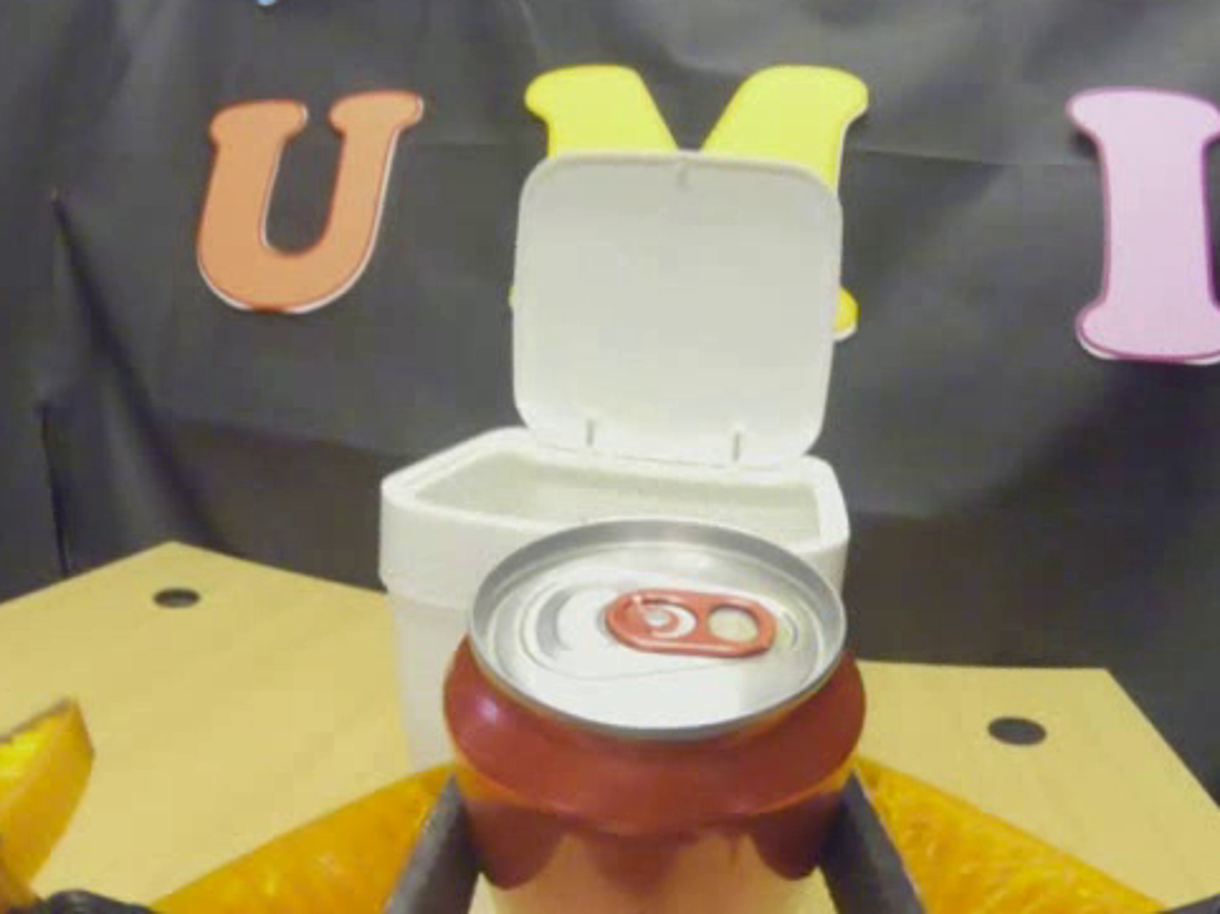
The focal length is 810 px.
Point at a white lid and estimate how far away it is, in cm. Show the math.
Pixel: (674, 251)
Edge pixels: (512, 297), (833, 316)
Size in the image = √((833 - 512)² + (316 - 297)²) = 322 px
Actual size ≈ 19.5 cm
Distance from the camera = focal length × actual size / size in the image = 810 × 19.5 / 322 = 49.1 cm
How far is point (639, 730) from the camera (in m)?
0.090
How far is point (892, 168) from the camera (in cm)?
73.3
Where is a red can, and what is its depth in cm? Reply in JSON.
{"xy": [651, 687], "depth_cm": 9.7}
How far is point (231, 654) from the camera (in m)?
0.658
